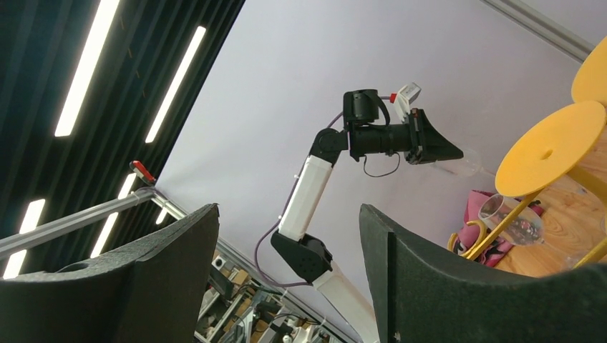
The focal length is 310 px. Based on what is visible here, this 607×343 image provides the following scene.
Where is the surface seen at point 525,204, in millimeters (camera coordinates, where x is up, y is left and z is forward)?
(-22, -146, 198)

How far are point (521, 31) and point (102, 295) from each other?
953 millimetres

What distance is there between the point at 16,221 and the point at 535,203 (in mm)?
2927

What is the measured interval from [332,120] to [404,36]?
0.937 feet

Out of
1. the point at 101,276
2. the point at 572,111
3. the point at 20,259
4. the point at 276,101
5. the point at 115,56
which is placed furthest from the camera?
the point at 20,259

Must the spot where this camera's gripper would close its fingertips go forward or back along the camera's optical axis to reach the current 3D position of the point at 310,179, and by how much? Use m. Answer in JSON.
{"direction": "forward", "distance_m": 0.474}

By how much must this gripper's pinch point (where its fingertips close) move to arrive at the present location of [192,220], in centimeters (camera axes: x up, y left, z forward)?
(0.0, 3.5, -3.3)

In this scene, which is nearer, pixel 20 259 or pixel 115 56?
pixel 115 56

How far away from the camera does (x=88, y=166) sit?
2431 mm

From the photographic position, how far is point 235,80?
3.061 feet

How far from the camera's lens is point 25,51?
155.9 cm

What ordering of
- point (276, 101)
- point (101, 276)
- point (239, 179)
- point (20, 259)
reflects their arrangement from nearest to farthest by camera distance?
point (101, 276)
point (276, 101)
point (239, 179)
point (20, 259)

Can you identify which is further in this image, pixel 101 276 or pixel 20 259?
pixel 20 259

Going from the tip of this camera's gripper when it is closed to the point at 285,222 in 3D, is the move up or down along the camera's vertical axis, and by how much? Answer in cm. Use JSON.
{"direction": "down", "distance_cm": 8.9}

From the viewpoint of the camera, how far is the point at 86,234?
3.04 meters

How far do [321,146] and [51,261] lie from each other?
10.984 ft

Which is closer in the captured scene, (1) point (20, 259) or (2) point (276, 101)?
(2) point (276, 101)

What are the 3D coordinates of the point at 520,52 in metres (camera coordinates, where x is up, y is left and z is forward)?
(0.286, -0.537, 0.743)

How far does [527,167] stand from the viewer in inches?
8.13

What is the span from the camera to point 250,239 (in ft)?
3.40

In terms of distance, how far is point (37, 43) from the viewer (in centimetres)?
158.6

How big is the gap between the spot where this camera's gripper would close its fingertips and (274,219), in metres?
0.86

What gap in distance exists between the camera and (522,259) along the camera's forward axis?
65.4 centimetres

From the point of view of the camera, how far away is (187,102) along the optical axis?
121.38 inches

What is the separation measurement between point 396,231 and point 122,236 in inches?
170.00

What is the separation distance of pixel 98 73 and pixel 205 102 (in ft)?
4.96

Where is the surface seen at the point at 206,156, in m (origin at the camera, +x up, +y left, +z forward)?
(0.042, 0.310, 1.013)
